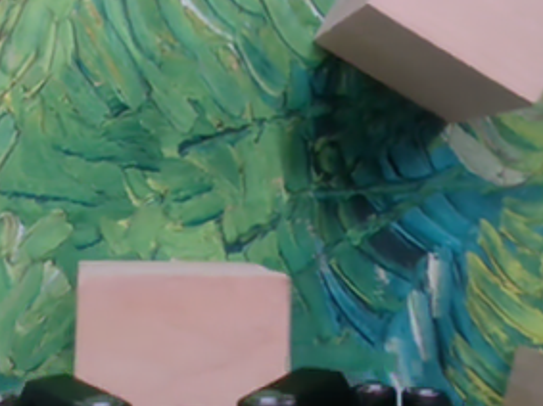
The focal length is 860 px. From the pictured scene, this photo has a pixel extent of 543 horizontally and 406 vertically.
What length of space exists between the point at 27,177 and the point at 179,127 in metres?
0.055

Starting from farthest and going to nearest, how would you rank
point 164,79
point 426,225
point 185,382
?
point 426,225 → point 164,79 → point 185,382

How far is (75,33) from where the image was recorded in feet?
0.956

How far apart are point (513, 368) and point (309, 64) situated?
0.132 metres

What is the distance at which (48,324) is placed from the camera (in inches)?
11.45

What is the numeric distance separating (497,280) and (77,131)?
161 mm

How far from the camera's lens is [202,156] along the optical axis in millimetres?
302

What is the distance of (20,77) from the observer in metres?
0.288

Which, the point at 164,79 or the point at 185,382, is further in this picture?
the point at 164,79

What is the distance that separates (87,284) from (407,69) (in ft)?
0.418

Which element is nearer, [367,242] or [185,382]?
[185,382]

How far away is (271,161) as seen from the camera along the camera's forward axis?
307 millimetres

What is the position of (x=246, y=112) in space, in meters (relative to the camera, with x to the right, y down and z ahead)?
(-0.009, -0.032, 0.305)

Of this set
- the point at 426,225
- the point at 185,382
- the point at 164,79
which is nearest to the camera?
the point at 185,382

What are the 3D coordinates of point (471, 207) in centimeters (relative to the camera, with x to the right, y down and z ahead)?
(7.2, 0.1, 32.4)

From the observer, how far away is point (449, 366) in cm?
32.2

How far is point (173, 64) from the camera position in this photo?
29.9 cm

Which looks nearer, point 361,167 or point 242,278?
point 242,278

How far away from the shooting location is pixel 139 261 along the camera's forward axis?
0.296 metres

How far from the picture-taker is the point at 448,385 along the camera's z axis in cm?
32.2

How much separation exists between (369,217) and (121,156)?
0.299ft

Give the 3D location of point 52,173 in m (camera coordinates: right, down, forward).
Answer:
(-0.074, -0.010, 0.291)

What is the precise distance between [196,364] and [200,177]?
80mm
